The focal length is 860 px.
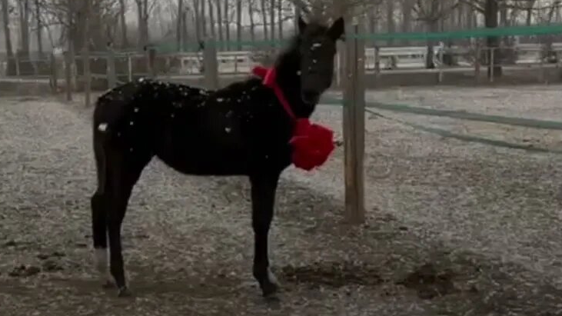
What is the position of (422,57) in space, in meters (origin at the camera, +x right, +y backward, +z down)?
(4.50, -27.80, -3.22)

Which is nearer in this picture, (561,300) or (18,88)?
(561,300)

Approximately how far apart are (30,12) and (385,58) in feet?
71.7

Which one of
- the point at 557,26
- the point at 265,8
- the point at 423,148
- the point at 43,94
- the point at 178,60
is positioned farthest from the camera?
the point at 265,8

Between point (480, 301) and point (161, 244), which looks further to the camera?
point (161, 244)

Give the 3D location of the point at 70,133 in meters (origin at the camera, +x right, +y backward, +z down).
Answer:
(-3.20, -12.86, -0.38)

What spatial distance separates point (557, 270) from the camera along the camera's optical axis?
15.7 ft

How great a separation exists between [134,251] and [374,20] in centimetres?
2645

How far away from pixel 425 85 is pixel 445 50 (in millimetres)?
4940

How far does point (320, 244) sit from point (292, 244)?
0.18 m

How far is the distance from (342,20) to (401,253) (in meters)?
1.72

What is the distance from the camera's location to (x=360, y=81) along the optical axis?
5.93 m

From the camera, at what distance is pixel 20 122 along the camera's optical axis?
1508 cm

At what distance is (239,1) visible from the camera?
37637mm

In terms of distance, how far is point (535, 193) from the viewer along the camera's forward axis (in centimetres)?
728

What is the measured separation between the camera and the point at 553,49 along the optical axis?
26172 millimetres

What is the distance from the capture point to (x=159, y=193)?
294 inches

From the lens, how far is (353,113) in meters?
5.97

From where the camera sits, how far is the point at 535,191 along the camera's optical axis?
291 inches

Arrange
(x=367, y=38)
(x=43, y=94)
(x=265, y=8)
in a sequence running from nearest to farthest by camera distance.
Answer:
(x=367, y=38) < (x=43, y=94) < (x=265, y=8)

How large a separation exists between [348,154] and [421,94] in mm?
14308

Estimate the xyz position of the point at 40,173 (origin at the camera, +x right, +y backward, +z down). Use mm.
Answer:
(-2458, -8616, 157)
